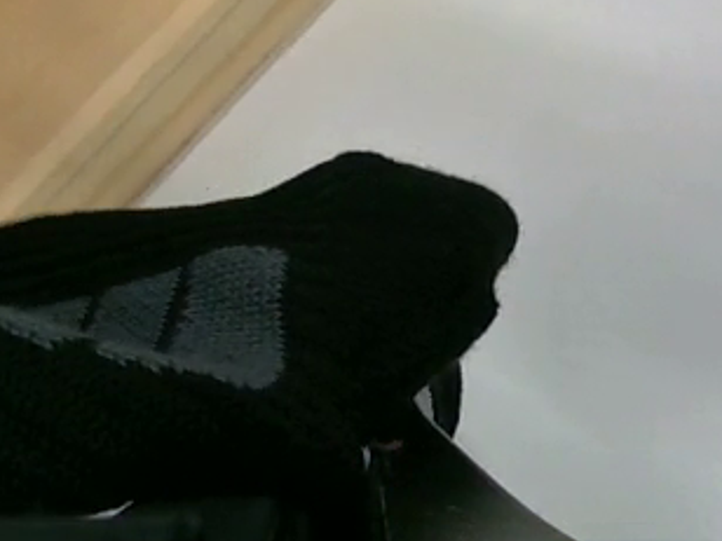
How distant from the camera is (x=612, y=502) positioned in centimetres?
30.2

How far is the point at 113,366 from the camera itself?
93mm

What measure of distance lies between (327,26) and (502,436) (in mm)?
218

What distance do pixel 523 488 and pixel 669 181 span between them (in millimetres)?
124

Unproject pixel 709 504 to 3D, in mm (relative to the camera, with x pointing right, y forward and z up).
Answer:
(109, 291, -73)

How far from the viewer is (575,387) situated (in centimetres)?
32.2

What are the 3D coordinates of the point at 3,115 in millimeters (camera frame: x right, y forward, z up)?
(-196, 493, 85)

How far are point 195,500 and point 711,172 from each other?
0.957 ft

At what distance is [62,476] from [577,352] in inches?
10.25

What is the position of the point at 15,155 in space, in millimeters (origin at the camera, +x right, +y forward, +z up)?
(-183, 476, 61)

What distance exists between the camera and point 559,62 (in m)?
0.38

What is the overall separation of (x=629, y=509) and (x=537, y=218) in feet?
0.37

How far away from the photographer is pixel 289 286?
120 millimetres

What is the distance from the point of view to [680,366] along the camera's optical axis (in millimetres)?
311

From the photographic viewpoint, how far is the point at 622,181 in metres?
0.35

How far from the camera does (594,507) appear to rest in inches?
11.95

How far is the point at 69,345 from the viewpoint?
0.09m

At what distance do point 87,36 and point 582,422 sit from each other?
1.113 ft
